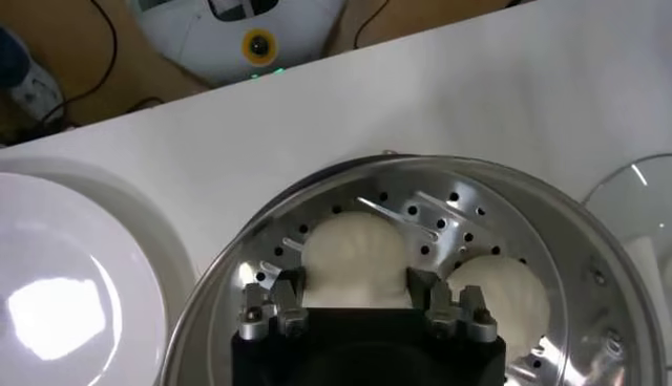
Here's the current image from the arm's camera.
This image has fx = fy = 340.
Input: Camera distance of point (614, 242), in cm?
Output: 19.0 cm.
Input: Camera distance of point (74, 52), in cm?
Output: 105.5 cm.
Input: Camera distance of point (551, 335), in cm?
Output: 27.1 cm.
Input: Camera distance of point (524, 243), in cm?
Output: 26.3 cm.
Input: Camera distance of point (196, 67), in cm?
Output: 87.2 cm.
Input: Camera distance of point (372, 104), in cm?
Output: 39.8 cm.
